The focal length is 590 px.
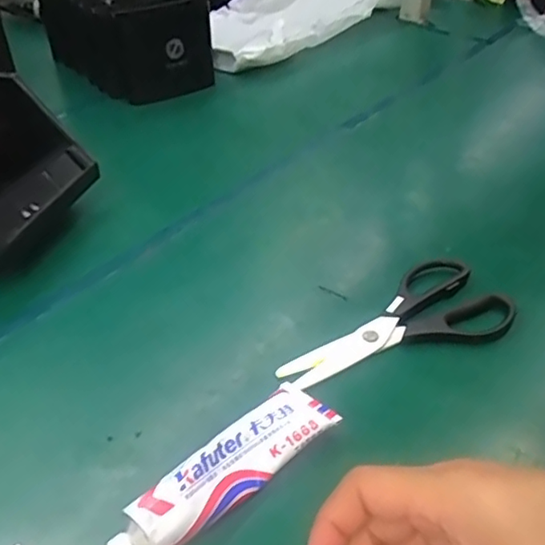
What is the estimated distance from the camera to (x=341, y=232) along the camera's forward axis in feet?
1.83

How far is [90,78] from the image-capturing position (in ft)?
2.69

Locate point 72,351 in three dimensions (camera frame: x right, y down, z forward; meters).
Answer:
(-0.143, 0.057, 0.434)

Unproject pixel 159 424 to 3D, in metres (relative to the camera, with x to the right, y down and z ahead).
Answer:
(-0.072, 0.097, 0.384)

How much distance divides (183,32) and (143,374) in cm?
49.3

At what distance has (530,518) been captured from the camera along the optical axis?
0.20 meters

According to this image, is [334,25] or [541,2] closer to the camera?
[334,25]

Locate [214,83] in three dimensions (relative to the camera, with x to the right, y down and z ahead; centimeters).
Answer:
(-7.8, -25.5, 81.4)

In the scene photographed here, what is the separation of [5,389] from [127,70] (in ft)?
1.50

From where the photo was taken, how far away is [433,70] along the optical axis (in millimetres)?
1032

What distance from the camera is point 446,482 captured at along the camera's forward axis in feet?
0.72

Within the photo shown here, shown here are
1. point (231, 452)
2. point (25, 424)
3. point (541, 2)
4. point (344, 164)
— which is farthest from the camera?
point (541, 2)

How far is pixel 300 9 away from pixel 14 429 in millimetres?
846

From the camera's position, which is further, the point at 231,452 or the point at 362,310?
the point at 362,310

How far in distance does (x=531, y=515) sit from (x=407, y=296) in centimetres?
26.1

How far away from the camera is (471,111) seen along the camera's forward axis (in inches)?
39.65

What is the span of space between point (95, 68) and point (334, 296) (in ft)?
1.66

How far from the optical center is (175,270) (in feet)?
1.65

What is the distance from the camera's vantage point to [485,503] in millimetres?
209

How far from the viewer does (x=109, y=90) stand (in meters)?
0.78

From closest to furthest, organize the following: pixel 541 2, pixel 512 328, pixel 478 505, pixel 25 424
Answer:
pixel 478 505 → pixel 25 424 → pixel 512 328 → pixel 541 2

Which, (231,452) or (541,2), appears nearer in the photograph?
(231,452)

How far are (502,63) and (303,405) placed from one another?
30.17 inches
